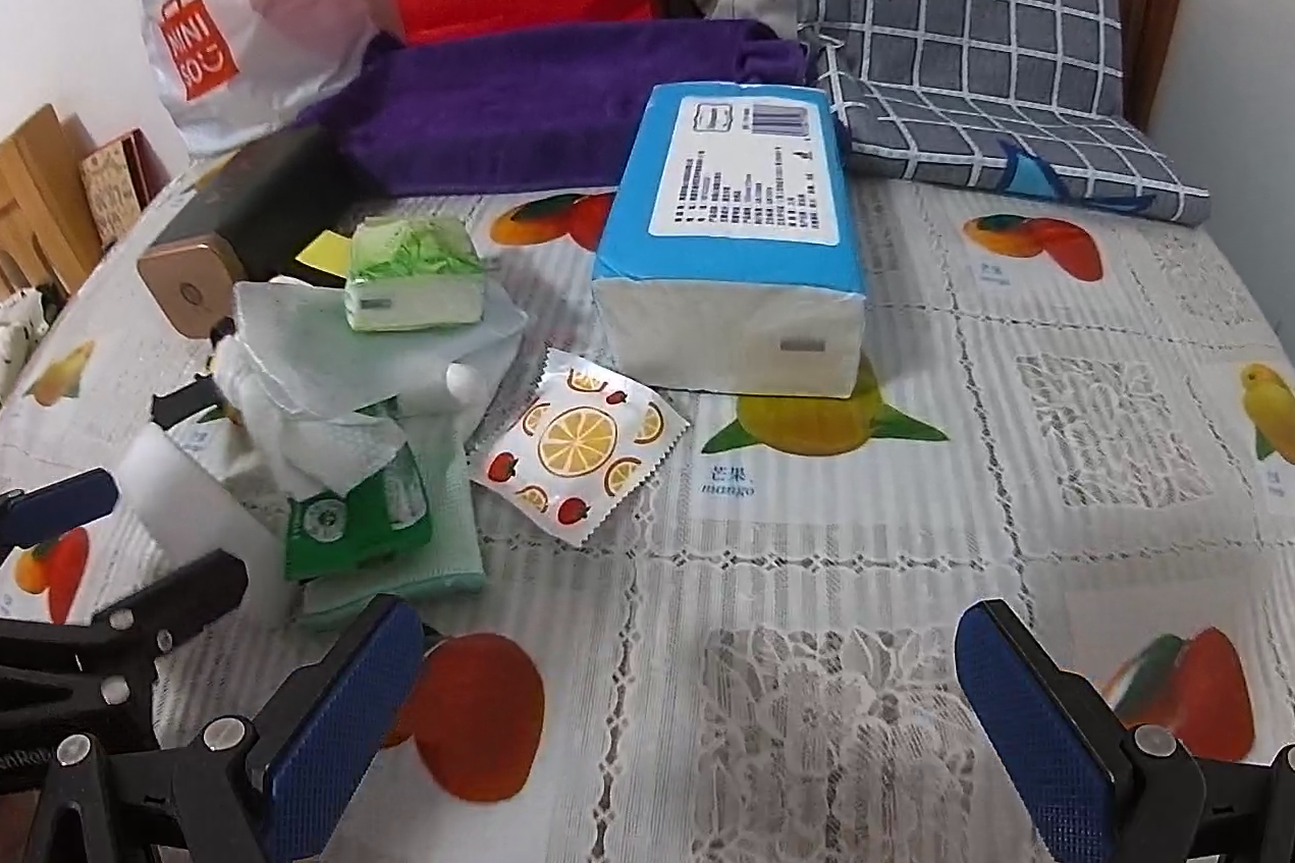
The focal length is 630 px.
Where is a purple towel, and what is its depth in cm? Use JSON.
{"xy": [538, 107], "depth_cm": 40.0}
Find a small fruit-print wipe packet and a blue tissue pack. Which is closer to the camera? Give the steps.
Small fruit-print wipe packet: pixel (595, 433), depth ≈ 21.9 cm
Blue tissue pack: pixel (725, 272), depth ≈ 19.3 cm
Depths: 19.3 < 21.9
Closer: blue tissue pack
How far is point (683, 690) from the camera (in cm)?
16.8
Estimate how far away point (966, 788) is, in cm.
14.2
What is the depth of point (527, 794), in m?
0.149
